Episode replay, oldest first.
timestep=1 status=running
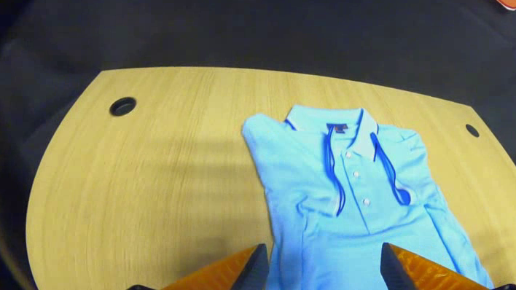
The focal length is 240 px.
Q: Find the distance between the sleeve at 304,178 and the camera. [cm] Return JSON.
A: {"value_cm": 31.1}
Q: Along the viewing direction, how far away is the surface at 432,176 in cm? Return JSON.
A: {"value_cm": 32.9}
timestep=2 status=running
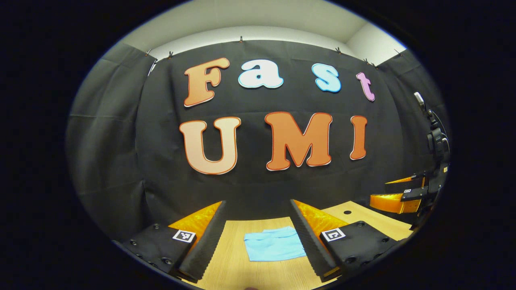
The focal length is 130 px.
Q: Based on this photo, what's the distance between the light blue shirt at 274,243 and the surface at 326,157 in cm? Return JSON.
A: {"value_cm": 56.7}
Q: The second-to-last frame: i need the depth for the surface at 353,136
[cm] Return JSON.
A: {"value_cm": 37.8}
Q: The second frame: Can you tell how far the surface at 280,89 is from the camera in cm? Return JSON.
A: {"value_cm": 58.5}
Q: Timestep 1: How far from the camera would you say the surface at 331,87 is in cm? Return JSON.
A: {"value_cm": 48.8}
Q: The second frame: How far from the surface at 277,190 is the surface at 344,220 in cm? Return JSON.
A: {"value_cm": 48.0}
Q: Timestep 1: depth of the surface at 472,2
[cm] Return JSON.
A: {"value_cm": 23.0}
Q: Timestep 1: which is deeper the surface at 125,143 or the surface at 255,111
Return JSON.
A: {"value": "surface at 255,111"}
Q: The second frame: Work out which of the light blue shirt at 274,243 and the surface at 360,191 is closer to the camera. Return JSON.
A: {"value": "light blue shirt at 274,243"}
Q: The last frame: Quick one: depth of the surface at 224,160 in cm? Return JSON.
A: {"value_cm": 62.4}
